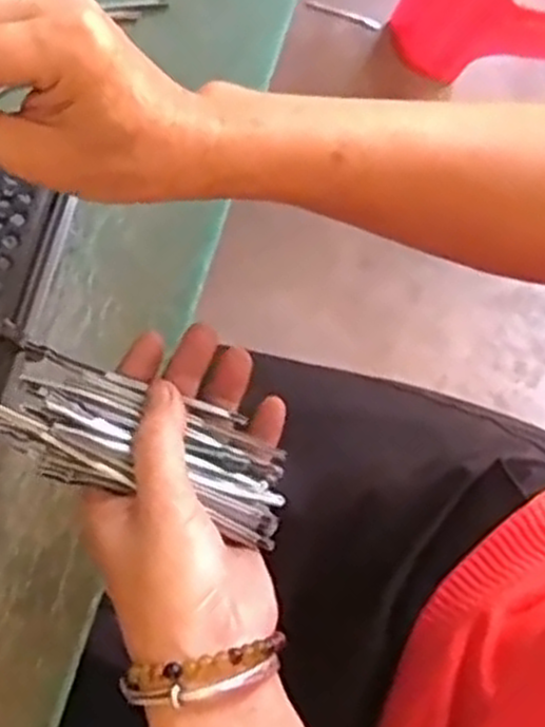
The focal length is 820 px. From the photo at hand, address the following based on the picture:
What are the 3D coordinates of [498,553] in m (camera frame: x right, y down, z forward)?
(0.117, 0.098, 0.467)

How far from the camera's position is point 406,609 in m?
0.467

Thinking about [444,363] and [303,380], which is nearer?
[303,380]

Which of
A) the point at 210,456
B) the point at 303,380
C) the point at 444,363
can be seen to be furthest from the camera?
the point at 444,363

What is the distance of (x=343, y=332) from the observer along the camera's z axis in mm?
1101

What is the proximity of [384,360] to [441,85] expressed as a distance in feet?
1.309

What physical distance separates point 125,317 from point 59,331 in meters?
0.042

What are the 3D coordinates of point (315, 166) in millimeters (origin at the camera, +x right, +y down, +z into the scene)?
(16, -76, 312)

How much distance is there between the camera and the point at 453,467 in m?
0.485

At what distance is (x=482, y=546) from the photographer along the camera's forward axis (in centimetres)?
47.7

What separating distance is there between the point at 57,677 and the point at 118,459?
161mm

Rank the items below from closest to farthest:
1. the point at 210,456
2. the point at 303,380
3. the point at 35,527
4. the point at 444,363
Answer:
the point at 210,456
the point at 35,527
the point at 303,380
the point at 444,363

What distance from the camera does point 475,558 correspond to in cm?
47.3

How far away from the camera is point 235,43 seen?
19.06 inches

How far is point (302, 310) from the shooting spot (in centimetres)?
109.1

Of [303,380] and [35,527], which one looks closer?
[35,527]

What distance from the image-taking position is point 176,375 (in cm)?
36.3

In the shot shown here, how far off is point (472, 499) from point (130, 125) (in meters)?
0.294

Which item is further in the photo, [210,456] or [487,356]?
[487,356]

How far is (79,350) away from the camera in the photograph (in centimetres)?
45.7

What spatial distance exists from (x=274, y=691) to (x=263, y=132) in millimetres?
213

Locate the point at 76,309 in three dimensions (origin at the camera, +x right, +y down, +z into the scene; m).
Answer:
(-0.112, -0.031, 0.457)

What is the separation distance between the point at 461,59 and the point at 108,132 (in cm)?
93.5
